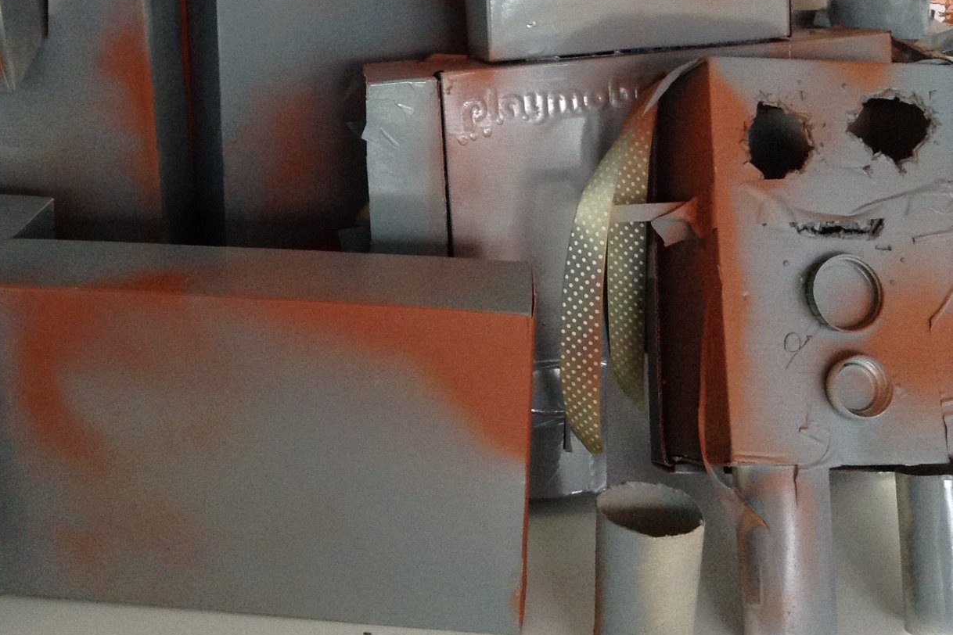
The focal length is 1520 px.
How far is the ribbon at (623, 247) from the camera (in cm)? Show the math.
Opposite edges: (662, 78), (594, 452)
Physical span ≈ 19.3 cm
Apparent span = sqrt((662 - 594)^2 + (452 - 78)^2) = 380 px
Depth = focal length * physical span / apparent span = 1520 * 19.3 / 380 = 77.2 cm
